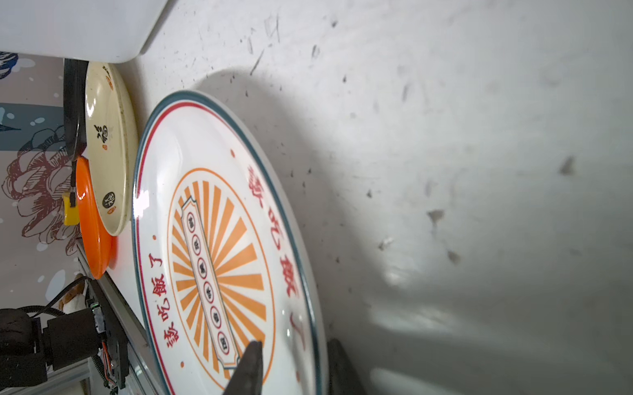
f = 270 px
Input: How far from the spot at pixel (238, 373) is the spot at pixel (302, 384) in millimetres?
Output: 29 millimetres
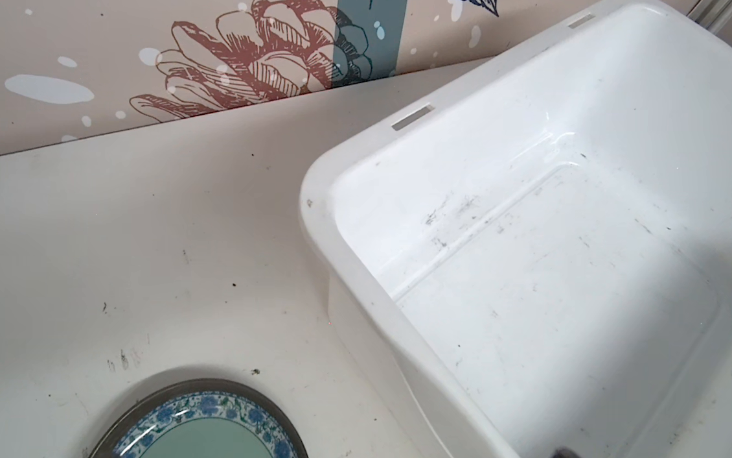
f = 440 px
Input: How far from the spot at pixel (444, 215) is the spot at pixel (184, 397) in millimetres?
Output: 268 millimetres
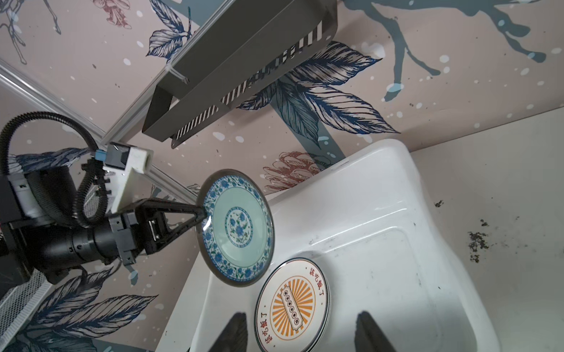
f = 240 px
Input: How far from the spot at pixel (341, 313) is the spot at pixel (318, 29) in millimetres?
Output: 417 millimetres
